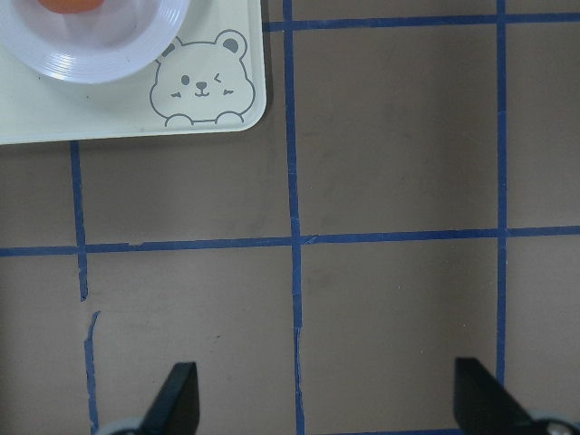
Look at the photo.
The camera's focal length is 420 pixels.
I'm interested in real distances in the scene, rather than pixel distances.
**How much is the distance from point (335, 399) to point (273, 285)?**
Just about 157 mm.

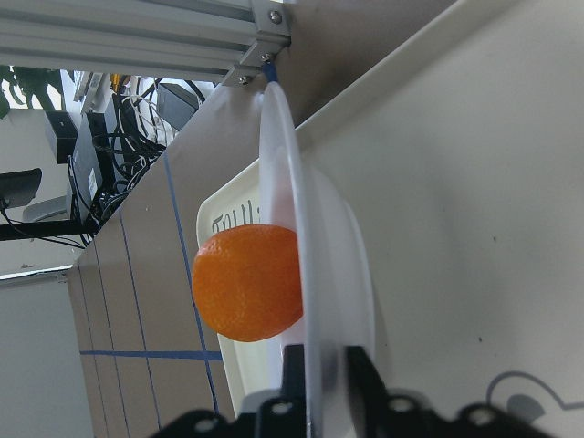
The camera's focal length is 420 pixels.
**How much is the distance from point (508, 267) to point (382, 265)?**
Just about 70 mm.

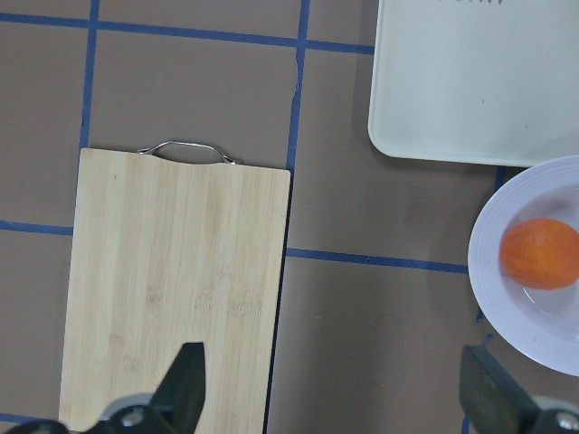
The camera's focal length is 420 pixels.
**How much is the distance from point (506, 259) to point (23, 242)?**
Just about 548 mm.

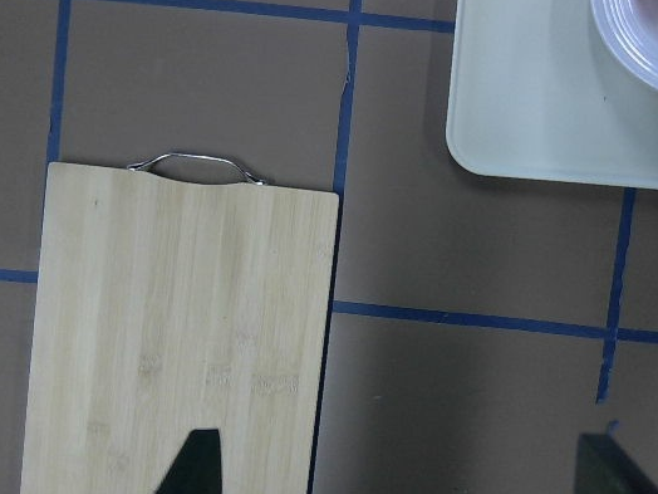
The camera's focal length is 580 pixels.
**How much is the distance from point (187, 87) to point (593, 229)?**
Just about 355 mm.

